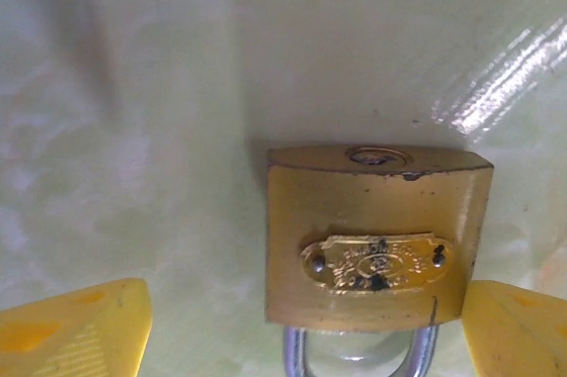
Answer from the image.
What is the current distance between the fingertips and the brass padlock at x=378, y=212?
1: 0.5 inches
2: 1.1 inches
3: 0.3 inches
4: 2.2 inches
2: 1.1 inches
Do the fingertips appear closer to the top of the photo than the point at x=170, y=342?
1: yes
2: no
1: yes
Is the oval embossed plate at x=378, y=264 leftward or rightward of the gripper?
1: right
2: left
1: right
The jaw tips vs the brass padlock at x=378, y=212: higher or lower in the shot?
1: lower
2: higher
1: lower
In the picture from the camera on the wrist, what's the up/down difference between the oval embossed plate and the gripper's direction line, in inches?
Up 0.5 inches.
